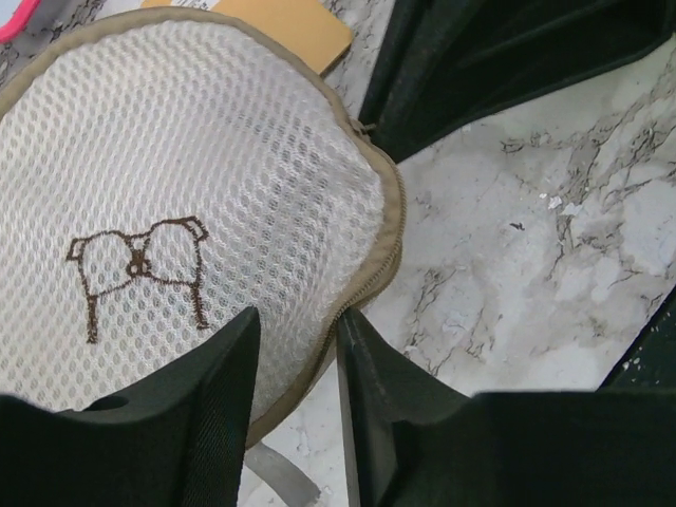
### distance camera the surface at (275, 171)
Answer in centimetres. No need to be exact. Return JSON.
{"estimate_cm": 14}

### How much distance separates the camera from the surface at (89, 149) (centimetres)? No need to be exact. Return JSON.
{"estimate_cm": 16}

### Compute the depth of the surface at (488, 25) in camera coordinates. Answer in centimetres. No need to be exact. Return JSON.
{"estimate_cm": 11}

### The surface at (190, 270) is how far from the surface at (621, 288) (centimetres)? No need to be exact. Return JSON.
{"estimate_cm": 24}

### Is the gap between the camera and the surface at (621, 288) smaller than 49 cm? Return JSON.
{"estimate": true}

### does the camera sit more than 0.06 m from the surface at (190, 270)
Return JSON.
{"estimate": true}

